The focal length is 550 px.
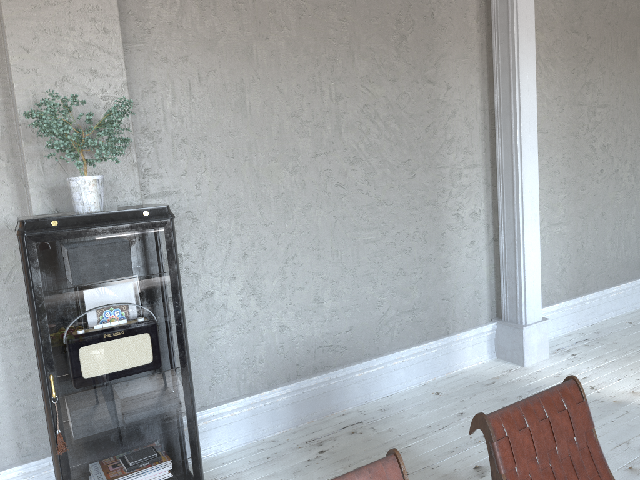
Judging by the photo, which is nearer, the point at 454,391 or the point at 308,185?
the point at 308,185

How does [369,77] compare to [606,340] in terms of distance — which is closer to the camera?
[369,77]

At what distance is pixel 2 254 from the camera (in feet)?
8.32

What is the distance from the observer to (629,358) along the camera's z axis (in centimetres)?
410

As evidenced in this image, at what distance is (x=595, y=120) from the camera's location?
15.6 feet

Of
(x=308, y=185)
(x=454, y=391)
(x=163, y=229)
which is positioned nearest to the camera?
(x=163, y=229)

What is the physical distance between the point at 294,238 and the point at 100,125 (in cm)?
131

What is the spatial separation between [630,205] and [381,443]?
3490mm

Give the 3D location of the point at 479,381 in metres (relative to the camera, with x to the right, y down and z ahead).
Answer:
(0.95, 0.99, 3.88)

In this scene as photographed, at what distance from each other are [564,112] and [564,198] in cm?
70

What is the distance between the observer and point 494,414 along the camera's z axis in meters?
1.89

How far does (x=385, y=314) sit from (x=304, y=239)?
32.2 inches

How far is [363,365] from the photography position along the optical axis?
3.62m

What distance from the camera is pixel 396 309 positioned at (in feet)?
12.4

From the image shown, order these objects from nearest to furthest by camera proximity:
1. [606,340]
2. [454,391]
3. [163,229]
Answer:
[163,229] → [454,391] → [606,340]

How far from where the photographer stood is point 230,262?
10.2 feet

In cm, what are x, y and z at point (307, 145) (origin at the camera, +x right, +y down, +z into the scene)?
(-22, -57, 332)

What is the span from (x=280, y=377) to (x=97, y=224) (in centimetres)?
159

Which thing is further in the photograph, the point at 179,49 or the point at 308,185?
the point at 308,185

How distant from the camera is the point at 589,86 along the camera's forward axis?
469 centimetres

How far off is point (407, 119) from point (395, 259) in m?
0.94

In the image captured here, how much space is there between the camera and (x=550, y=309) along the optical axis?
15.0 feet

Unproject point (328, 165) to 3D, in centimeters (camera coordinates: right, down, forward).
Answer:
(-10, -46, 341)
